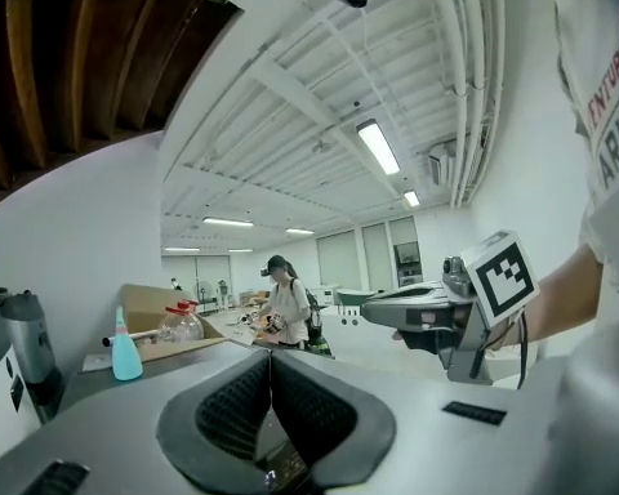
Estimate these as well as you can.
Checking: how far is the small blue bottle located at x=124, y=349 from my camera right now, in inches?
I'd say 13.0 in.
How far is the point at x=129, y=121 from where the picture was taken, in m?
0.963 m from the camera.
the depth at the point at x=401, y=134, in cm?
Roughly 225.6 cm from the viewpoint.
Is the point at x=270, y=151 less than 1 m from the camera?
no
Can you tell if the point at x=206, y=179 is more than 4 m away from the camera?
no
